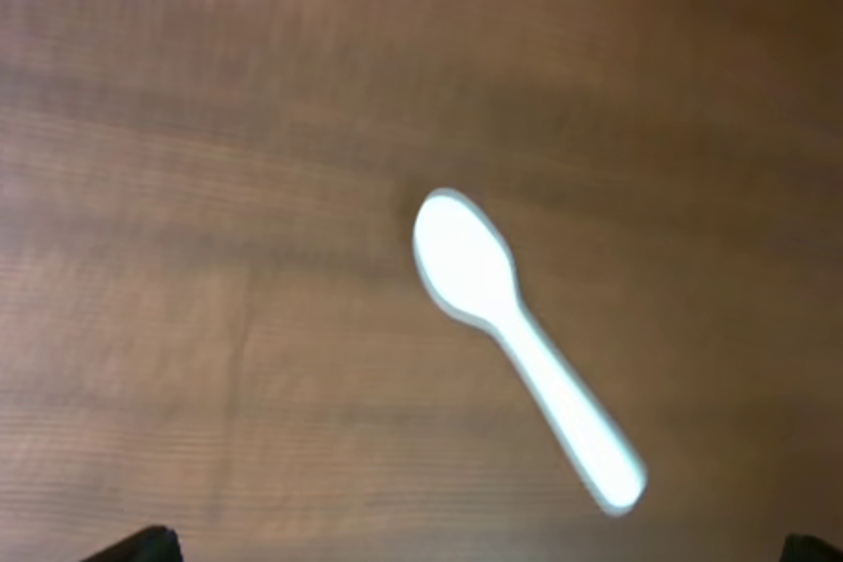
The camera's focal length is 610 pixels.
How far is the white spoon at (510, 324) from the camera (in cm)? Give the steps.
Actual size ~ 16.1 cm
Endpoints: (422, 207), (639, 497)
Apparent size = sqrt((639 - 422)**2 + (497 - 207)**2) = 362 px
Depth = focal length * actual size / apparent size = 610 * 16.1 / 362 = 27.1 cm
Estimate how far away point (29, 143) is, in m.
0.204
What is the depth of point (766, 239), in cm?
31.8
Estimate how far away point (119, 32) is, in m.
0.215
